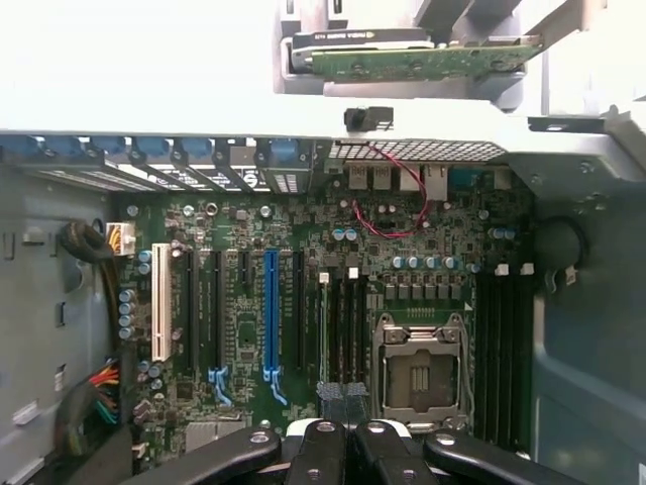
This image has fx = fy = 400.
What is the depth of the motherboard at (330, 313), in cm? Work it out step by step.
Actual size ≈ 27.6 cm
Endpoints: (120, 332), (476, 301)
Size in the image = √((476 − 120)² + (332 − 301)²) = 357 px
Distance from the camera = focal length × actual size / size in the image = 400 × 27.6 / 357 = 30.9 cm
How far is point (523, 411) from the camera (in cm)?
31.9
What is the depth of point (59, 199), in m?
0.239
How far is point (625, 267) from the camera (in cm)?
23.1
